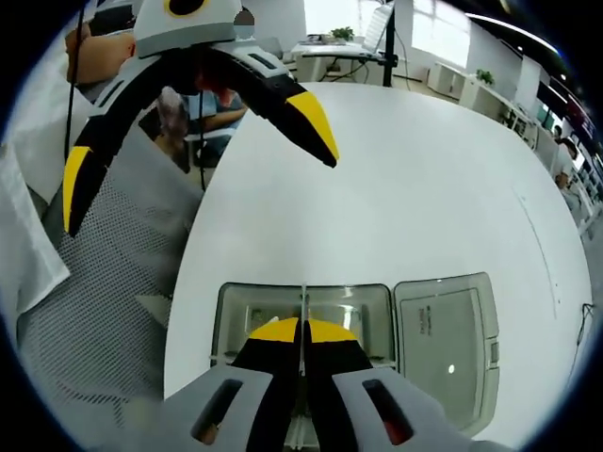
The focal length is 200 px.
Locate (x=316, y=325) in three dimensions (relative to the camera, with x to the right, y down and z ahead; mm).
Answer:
(8, 53, 103)

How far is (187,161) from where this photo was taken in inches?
33.33

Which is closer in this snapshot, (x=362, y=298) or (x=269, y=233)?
(x=362, y=298)

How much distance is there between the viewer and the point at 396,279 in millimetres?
166

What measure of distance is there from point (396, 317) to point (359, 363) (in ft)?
0.236

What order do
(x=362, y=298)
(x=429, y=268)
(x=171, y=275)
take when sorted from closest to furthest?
(x=362, y=298) → (x=429, y=268) → (x=171, y=275)

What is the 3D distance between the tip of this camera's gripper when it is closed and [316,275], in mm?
55

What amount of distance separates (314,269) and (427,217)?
5.81 inches

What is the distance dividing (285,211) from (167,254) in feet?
0.495

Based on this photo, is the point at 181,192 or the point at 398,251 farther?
the point at 181,192

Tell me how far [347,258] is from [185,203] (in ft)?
0.675

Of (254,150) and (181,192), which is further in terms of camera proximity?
(254,150)

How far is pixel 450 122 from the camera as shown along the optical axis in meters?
0.356

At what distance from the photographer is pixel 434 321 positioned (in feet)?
0.385

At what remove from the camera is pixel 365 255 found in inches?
7.18

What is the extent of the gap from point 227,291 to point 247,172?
18.3 cm

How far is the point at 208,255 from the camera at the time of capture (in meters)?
0.193

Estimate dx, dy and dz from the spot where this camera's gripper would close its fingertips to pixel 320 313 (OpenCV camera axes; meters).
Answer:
(0.011, 0.006, 0.028)

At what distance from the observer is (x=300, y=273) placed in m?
0.177

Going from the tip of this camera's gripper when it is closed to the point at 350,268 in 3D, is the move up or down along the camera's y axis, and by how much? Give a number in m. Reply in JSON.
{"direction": "up", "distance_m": 0.027}

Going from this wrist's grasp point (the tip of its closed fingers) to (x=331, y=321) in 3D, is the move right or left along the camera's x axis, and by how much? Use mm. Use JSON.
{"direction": "right", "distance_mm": 20}

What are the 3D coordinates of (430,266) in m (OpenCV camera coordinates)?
(0.129, 0.036, 0.169)

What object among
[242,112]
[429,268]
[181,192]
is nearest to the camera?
[429,268]

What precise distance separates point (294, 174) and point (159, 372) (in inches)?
11.59

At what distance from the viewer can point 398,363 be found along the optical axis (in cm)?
10.1

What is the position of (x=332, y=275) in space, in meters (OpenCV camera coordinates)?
(0.027, 0.040, 0.174)

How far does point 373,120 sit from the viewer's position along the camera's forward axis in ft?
1.094
